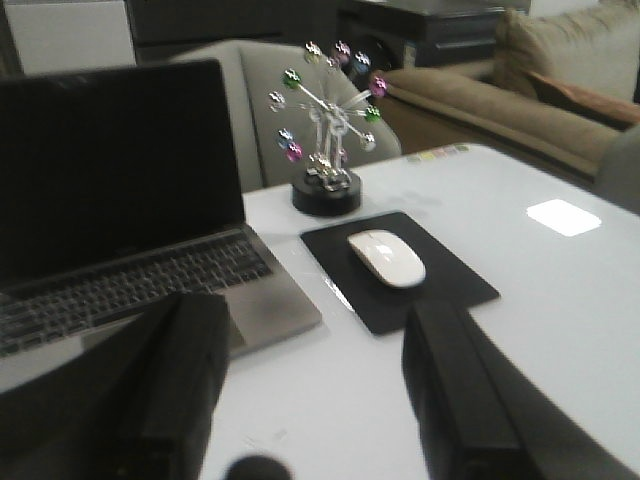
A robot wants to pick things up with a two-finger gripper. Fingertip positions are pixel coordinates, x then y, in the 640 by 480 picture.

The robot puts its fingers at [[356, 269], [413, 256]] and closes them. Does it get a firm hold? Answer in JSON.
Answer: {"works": true}

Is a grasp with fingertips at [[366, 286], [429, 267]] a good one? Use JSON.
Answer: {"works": true}

